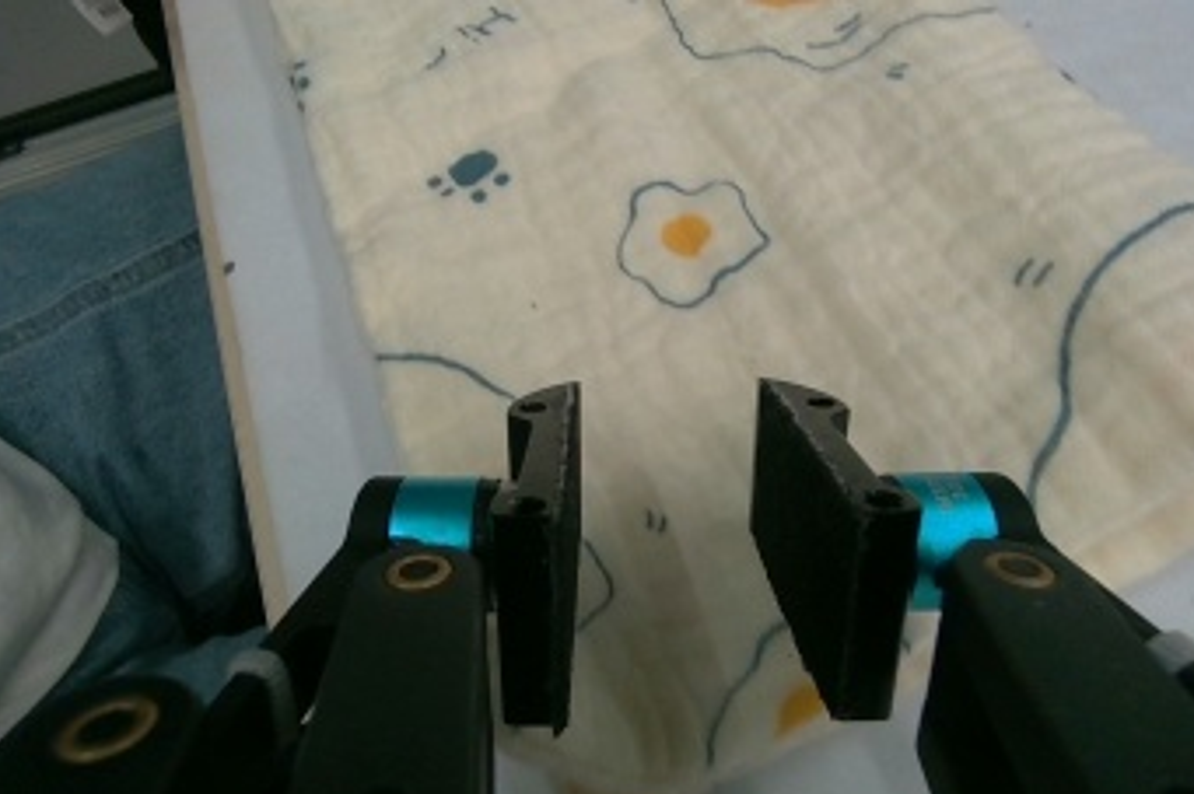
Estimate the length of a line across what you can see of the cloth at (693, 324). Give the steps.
Physical span ≈ 14.9 cm
Endpoints: (398, 430), (1163, 156)
Apparent span = √((1163 - 398)² + (430 - 156)²) = 813 px
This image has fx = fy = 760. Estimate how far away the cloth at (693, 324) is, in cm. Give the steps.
Depth = focal length × physical span / apparent span = 760 × 14.9 / 813 = 13.9 cm
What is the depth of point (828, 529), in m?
0.075
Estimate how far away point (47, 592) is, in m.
0.239
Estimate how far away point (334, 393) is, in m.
0.143
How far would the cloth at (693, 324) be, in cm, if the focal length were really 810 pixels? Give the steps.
Depth = focal length × physical span / apparent span = 810 × 14.9 / 813 = 14.8 cm
